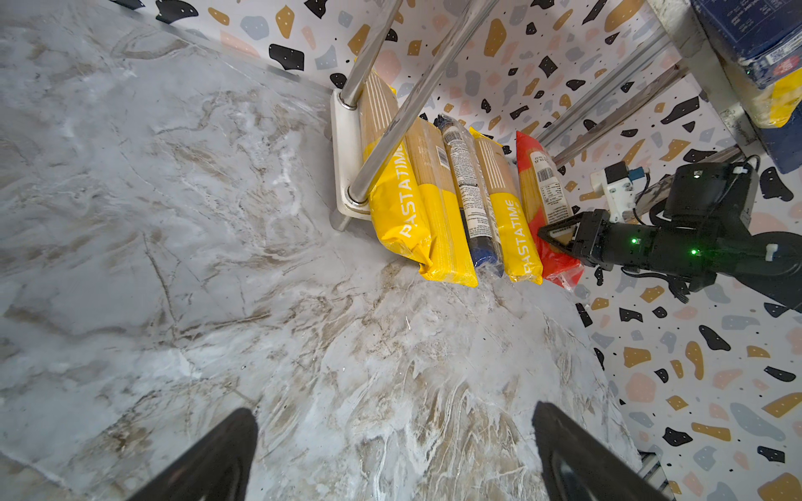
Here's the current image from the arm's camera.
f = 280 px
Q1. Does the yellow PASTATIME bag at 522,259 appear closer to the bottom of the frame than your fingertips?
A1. No

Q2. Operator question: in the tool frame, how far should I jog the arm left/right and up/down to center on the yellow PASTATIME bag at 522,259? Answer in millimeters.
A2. Right 198 mm, down 101 mm

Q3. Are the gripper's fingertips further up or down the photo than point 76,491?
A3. Up

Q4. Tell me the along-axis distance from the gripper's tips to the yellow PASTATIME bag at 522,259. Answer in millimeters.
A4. Roughly 324 mm

